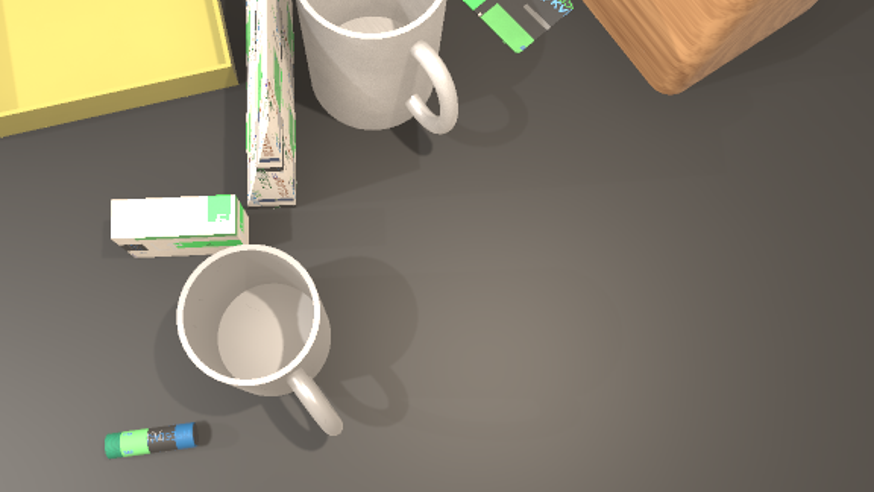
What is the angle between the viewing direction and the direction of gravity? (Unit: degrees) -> ~15°.
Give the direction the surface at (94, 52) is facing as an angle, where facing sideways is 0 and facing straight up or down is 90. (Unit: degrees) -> ~90°.
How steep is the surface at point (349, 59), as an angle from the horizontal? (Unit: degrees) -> ~90°.
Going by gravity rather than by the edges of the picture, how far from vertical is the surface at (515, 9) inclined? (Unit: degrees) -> ~90°.
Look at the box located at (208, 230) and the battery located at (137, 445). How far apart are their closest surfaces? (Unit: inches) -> ~4.0 in.
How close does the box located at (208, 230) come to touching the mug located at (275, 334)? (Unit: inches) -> ~0.8 in.
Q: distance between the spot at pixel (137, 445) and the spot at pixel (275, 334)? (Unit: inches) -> ~3.9 in.
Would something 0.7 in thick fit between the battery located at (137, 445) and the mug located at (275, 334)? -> Yes.
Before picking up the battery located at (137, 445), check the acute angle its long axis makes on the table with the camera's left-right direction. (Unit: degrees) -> ~9°.
